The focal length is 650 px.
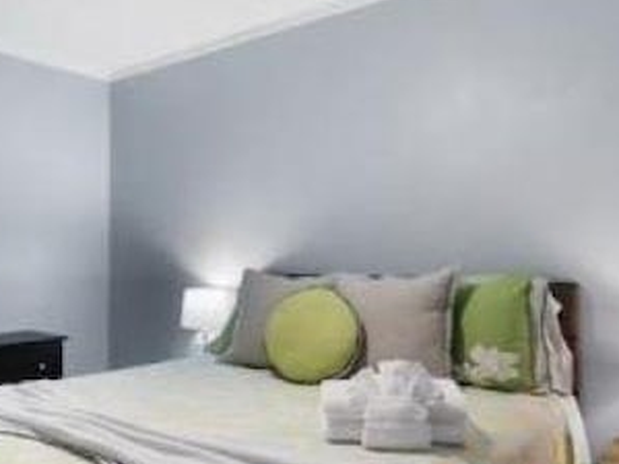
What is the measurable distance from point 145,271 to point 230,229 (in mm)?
760

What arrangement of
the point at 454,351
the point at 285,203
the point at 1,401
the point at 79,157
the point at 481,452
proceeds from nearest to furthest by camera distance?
the point at 481,452, the point at 1,401, the point at 454,351, the point at 285,203, the point at 79,157

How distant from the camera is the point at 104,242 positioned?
416 centimetres

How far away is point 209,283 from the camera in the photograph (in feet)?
12.1

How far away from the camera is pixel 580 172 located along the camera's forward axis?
2275 mm

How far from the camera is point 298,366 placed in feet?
8.07

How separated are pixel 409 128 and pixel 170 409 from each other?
5.36 ft

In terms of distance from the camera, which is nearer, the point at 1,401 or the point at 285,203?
the point at 1,401

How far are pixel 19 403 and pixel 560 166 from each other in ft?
6.12

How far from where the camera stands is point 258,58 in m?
3.44

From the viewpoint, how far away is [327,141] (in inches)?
127

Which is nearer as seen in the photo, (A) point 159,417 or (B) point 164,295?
(A) point 159,417

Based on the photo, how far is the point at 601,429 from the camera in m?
2.47

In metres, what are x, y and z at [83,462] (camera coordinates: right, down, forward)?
(-0.48, 0.49, 1.30)

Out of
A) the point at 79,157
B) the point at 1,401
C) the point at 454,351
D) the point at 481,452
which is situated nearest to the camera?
the point at 481,452

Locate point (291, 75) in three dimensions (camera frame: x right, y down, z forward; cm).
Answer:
(-11, -79, 333)

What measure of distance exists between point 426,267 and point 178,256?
1.56 m

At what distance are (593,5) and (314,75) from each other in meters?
1.49

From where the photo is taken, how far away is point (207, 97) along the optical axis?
143 inches

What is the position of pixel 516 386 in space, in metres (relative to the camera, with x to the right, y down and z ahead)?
(0.68, 0.53, 2.34)

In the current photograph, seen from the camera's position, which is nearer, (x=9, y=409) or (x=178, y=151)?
(x=9, y=409)

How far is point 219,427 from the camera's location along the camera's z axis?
5.59 feet

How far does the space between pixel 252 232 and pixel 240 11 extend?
1129 millimetres
